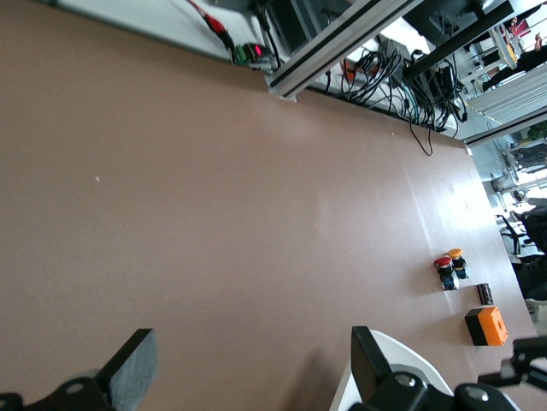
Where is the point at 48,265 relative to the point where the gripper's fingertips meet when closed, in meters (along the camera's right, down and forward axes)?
(-0.182, -0.015, 0.113)

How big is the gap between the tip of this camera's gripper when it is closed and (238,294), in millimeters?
242

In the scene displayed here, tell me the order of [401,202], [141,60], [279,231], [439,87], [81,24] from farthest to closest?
[439,87]
[401,202]
[279,231]
[141,60]
[81,24]

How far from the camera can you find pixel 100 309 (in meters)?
0.294

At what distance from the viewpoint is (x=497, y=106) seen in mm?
1327

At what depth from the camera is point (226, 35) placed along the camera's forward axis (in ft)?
1.631

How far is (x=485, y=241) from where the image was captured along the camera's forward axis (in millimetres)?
1211

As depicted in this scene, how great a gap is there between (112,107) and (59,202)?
0.122 metres

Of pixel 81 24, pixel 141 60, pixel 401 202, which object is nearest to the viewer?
pixel 81 24

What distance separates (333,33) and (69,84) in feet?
1.147

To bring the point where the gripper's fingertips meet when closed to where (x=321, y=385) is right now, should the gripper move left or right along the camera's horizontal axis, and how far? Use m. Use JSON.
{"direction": "right", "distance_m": 0.073}

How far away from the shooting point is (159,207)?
1.191ft

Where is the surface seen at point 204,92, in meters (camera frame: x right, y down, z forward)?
(-0.099, -0.163, 0.460)

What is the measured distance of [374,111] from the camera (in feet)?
2.815

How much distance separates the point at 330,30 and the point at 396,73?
551 millimetres

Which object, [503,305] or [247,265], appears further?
[503,305]

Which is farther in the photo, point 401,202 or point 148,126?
point 401,202

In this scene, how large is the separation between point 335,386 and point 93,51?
52.2 centimetres

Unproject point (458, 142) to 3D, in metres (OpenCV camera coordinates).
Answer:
(0.764, -0.279, 1.379)

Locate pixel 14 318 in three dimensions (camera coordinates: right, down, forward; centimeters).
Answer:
(-20.1, 8.4, 25.2)

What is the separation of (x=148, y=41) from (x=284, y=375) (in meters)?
0.454

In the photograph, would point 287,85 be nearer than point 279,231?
No

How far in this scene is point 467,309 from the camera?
2.930ft

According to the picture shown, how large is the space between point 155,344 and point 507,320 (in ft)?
4.323

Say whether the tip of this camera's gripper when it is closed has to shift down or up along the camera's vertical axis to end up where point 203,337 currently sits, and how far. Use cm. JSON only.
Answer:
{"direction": "down", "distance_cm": 7.5}

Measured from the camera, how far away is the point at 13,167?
0.280m

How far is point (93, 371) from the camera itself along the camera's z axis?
272 mm
